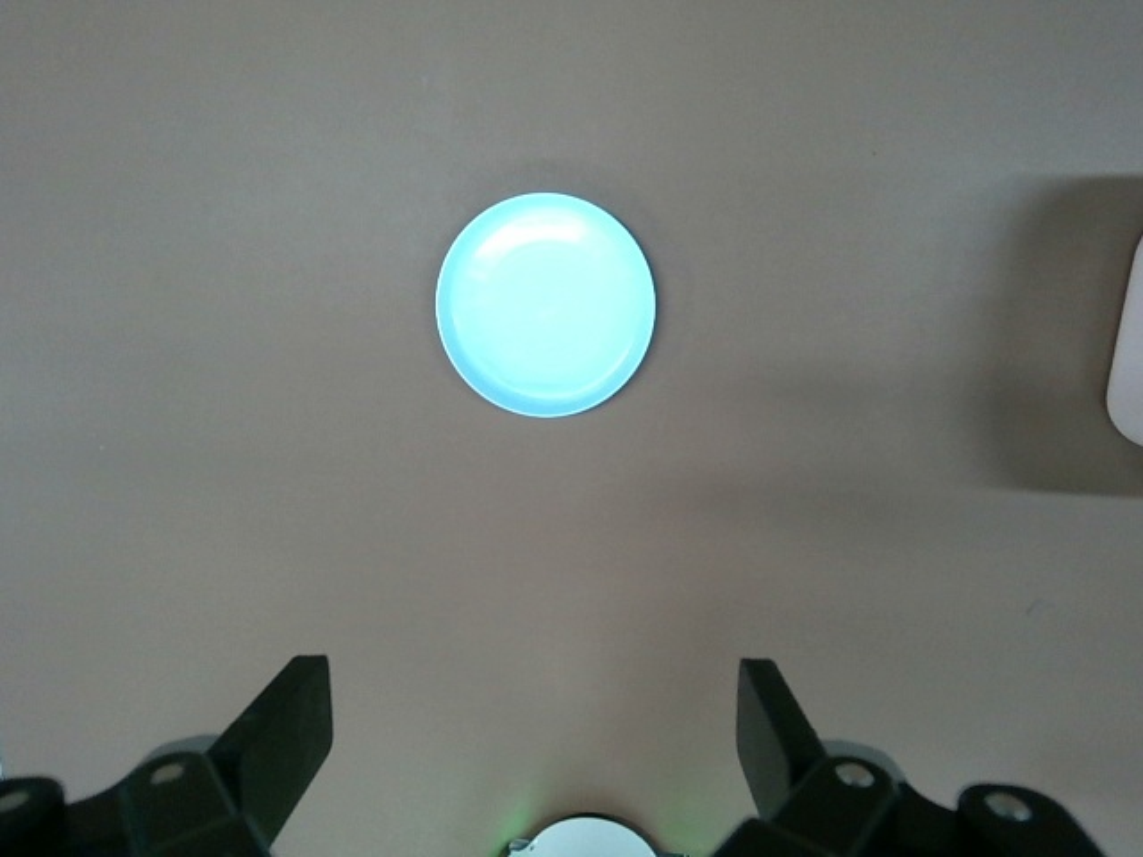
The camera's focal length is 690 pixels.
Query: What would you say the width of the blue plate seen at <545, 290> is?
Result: 0.184 m
